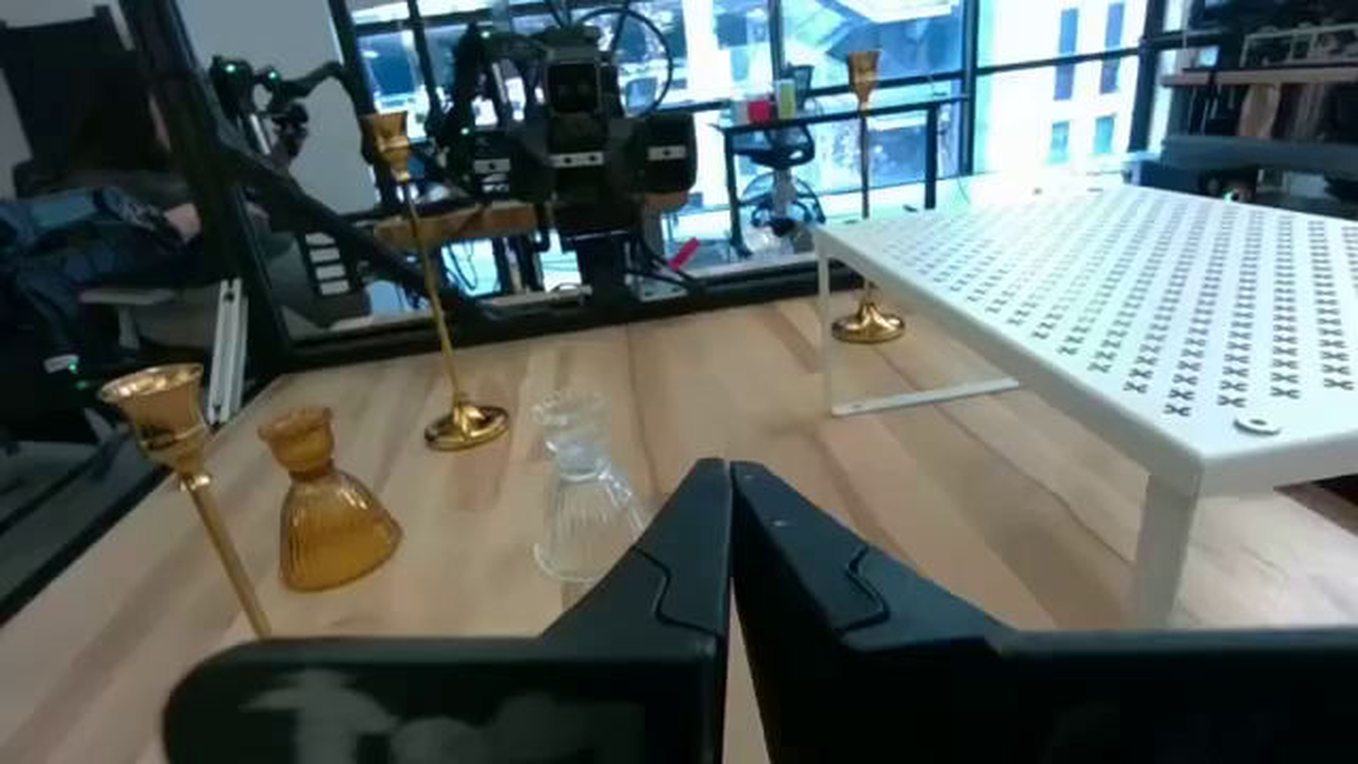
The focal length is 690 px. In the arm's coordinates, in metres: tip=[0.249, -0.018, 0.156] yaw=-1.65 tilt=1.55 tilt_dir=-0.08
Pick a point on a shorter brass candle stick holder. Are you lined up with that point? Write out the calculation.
Shorter brass candle stick holder: at (336, 529)
Where the gripper would land if lowered straight down: below the picture
Error right in the picture ≈ -0.227 m
Error up in the picture ≈ 0.236 m
Picture right, in the arm's axes = (cos(yaw), sin(yaw)) = (cos(-1.65), sin(-1.65)) = (-0.079, -0.997)
Picture up, in the arm's axes = (-sin(yaw), cos(yaw)) = (0.997, -0.079)
Move = error right * picture right + error up * picture up = -0.227 * (-0.079, -0.997) + 0.236 * (0.997, -0.079) = (0.253, 0.208) m
New position = tip + move = (0.249, -0.018) + (0.253, 0.208) = (0.502, 0.190) m
Length of the move = sqrt(0.253^2 + 0.208^2) = 0.328 m
Lined up (within 0.02 m)? 0.328 >= 0.02, so no
